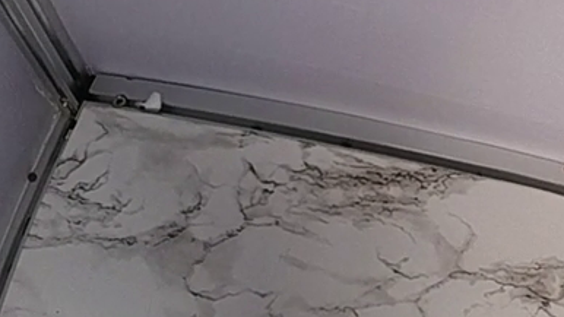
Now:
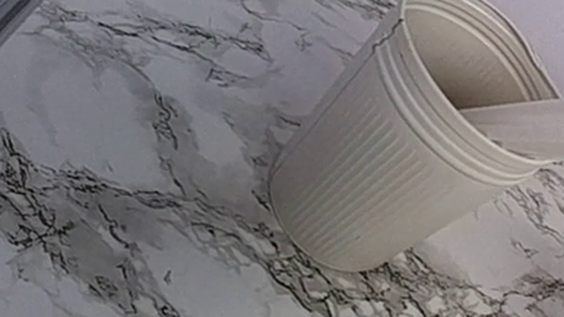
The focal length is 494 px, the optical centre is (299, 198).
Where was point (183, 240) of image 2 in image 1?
out of view
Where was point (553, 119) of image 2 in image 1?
out of view
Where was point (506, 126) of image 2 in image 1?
out of view
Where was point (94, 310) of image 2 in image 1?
out of view
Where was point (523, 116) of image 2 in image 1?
out of view
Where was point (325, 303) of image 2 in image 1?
out of view
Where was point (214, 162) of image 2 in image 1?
out of view
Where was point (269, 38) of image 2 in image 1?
out of view
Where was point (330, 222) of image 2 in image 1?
out of view
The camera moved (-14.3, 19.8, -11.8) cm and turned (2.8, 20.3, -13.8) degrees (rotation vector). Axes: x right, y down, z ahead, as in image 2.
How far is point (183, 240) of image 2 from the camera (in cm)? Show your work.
Match in image 1: out of view, so can't triangulate
Depth by eye: about 28.1 cm
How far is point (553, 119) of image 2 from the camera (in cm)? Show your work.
Match in image 1: out of view, so can't triangulate
Depth by eye: about 15.3 cm
